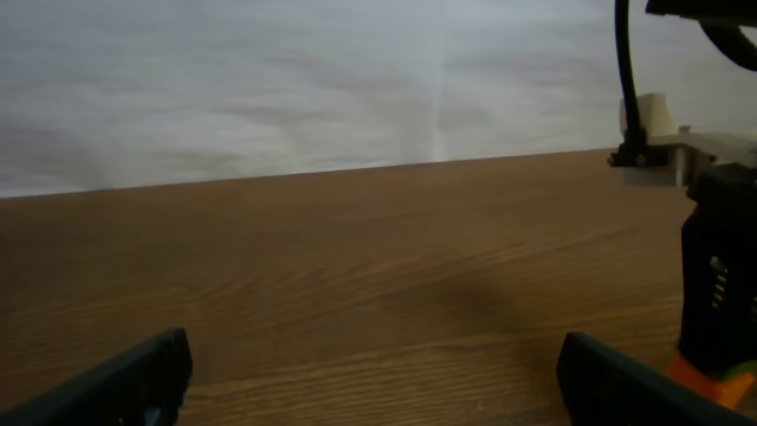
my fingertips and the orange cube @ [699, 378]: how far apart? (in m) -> I estimate 0.235 m.
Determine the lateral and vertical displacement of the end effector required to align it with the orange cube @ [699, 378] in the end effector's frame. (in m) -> Move the gripper 0.185 m right and 0.109 m down.
